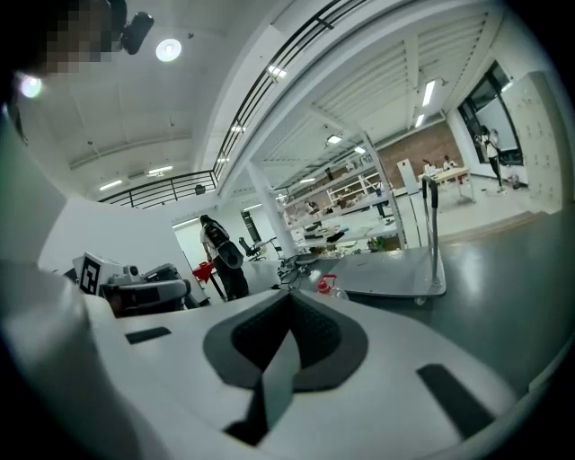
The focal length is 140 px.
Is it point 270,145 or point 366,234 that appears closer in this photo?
point 366,234

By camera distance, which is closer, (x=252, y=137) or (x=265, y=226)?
(x=252, y=137)

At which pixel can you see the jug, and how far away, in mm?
(328, 286), 797 mm

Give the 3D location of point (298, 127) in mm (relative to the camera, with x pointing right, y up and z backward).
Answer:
(208, 2130, -2537)

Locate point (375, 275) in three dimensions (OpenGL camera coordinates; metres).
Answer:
(0.770, -0.444, -1.053)

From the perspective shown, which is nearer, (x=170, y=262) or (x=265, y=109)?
(x=265, y=109)

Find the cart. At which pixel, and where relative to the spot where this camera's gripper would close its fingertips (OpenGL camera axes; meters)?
(388,270), offset (0.885, -0.345, -0.898)

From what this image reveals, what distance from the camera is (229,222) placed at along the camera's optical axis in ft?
19.154

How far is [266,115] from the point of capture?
6.166 ft

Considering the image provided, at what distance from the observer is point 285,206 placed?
2537 millimetres

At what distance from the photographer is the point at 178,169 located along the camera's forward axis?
19.091ft

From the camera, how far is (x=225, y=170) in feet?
10.909

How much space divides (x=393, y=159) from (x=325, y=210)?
5398 mm

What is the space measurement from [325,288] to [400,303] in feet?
1.864

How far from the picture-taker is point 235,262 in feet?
6.151

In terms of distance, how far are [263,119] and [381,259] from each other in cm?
270.1

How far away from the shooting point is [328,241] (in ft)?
7.031

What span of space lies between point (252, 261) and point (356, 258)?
12.350ft

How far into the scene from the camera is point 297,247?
8.885 feet
